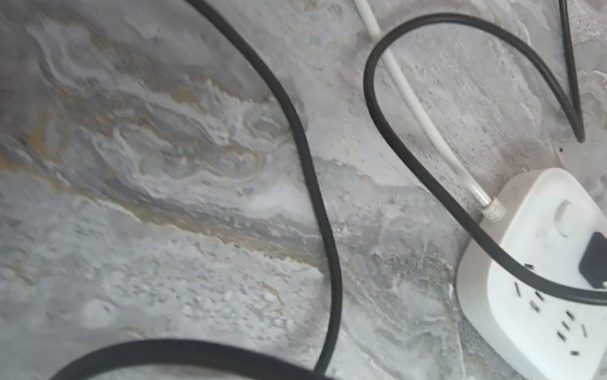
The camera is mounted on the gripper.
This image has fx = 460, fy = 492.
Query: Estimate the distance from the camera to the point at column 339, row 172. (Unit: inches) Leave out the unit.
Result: 8.8
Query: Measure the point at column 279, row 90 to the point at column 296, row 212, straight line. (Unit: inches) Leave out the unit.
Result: 2.0
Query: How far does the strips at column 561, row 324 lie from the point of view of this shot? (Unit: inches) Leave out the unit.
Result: 8.7
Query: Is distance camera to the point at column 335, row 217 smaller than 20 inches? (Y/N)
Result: Y
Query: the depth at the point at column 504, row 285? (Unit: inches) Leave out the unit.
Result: 8.4
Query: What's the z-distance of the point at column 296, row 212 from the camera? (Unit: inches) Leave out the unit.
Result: 8.5
